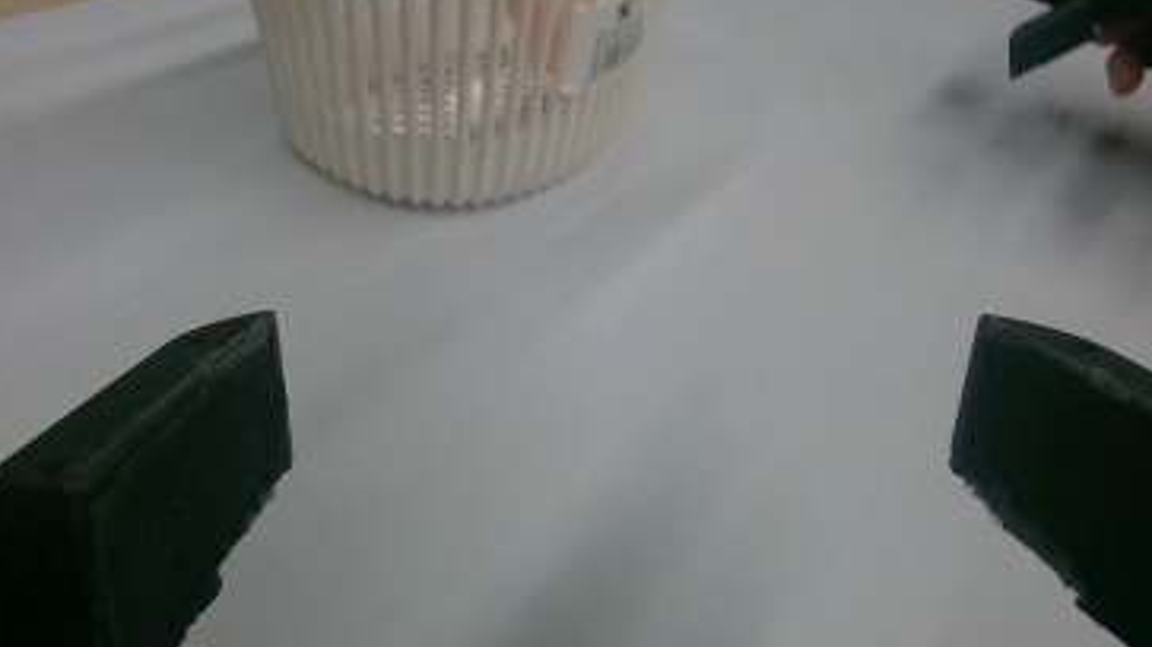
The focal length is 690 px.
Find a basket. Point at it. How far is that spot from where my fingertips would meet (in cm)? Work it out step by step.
Where the fingertips would meet: pixel (617, 337), depth ~ 11.4 cm
Basket: pixel (458, 23), depth ~ 19.5 cm
Forward = object depth - fingertip depth = 19.5 - 11.4 = 8.1 cm
Right of the fingertips ~ -3.8 cm
Down from the fingertips ~ -8.4 cm
Total distance = sqrt(forward**2 + right**2 + down**2) = sqrt(8.1**2 + (-3.8)**2 + (-8.4)**2) = 12.3 cm
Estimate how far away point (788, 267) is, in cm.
25.4
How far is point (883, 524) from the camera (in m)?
0.186
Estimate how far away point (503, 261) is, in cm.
23.4
